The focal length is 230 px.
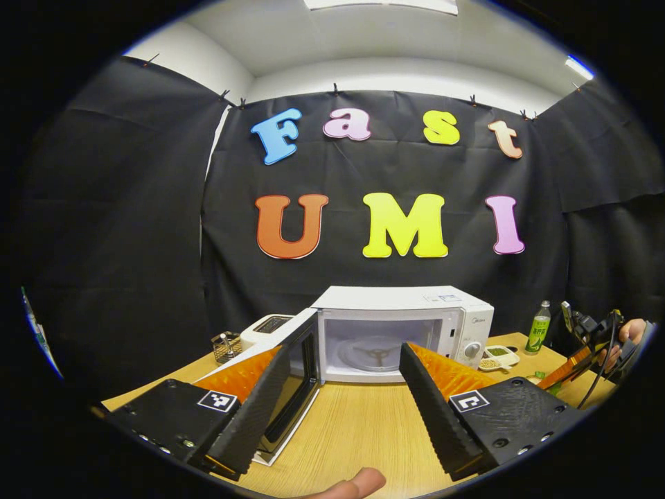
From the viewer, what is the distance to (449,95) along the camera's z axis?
79.7cm

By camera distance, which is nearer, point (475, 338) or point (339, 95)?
point (475, 338)

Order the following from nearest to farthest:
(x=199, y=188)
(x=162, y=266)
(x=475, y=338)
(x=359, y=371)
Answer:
(x=475, y=338)
(x=359, y=371)
(x=162, y=266)
(x=199, y=188)

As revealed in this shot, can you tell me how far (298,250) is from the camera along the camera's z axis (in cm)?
83.2

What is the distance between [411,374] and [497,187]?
3.270 feet

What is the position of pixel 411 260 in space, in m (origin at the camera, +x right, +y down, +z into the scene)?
(0.296, 0.048, 0.790)

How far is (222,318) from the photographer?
833mm

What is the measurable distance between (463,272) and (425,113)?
85.0 cm

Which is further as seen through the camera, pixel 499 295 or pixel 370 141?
pixel 370 141

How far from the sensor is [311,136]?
0.871 m

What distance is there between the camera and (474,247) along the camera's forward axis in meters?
0.737

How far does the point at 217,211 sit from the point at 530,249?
1.358 metres

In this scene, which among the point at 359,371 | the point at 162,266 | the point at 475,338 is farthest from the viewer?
the point at 162,266

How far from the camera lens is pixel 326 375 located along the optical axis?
41.1 cm

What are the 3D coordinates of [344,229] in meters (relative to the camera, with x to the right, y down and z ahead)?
(0.045, -0.085, 0.833)

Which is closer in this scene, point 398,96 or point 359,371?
point 359,371

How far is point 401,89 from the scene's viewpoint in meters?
0.833

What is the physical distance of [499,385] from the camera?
0.057 m

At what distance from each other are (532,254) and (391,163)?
0.771 m

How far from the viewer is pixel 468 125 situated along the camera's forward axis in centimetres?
76.3

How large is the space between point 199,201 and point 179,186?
12.6cm

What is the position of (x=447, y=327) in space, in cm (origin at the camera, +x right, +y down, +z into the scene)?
(23.1, 18.2, 38.3)

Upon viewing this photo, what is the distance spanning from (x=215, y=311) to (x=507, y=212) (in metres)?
1.340
